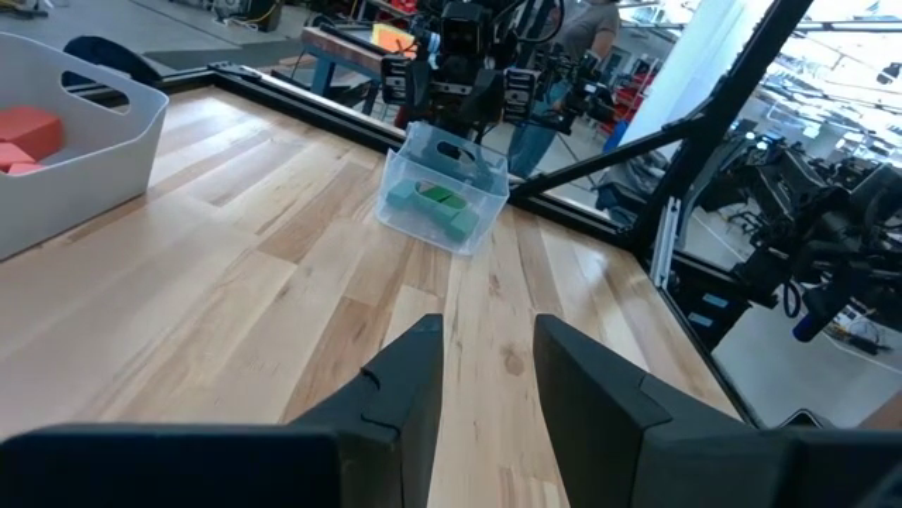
The sideways correction needed to align the end effector with the orange block near (x=30, y=126) is 33.8 centimetres left.
The gripper's remaining advance to be level with the orange block near (x=30, y=126) is 26.4 centimetres.
In the eye-in-hand camera, the up/down gap between the gripper's aim and the orange block near (x=30, y=126) is 3.2 centimetres up.
